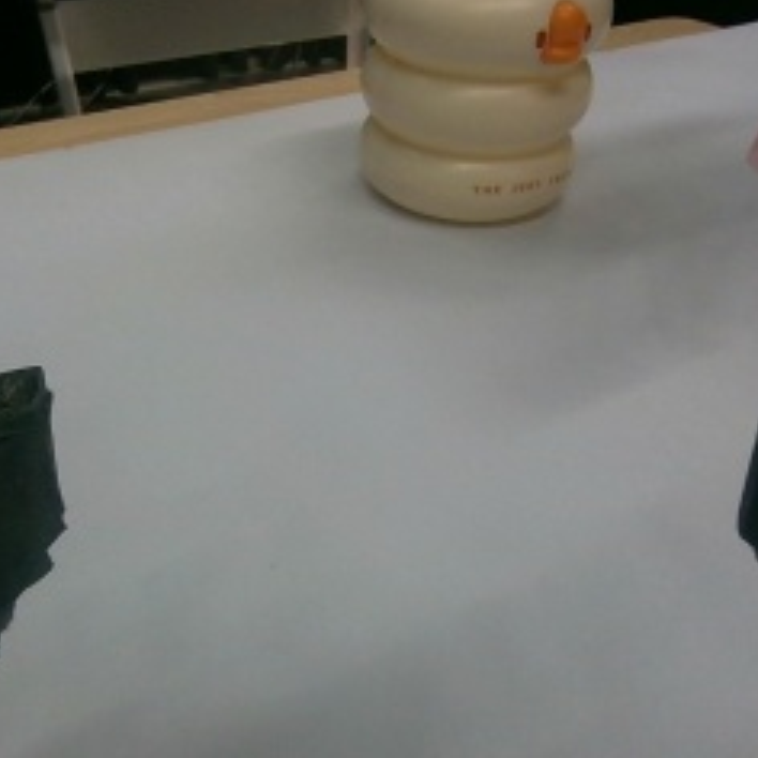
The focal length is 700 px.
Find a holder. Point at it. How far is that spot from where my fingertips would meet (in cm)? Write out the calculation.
Where the fingertips would meet: at (393, 420), depth ~ 11.4 cm
Holder: at (476, 117), depth ~ 28.1 cm
Ahead = object depth - fingertip depth = 28.1 - 11.4 = 16.7 cm
Right of the fingertips ~ 4.8 cm
Down from the fingertips ~ -11.1 cm
Total distance = sqrt(ahead**2 + right**2 + down**2) = sqrt(16.7**2 + 4.8**2 + (-11.1)**2) = 20.6 cm
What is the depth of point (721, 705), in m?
0.158
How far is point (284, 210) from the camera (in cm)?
32.8
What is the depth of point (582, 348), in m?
0.254
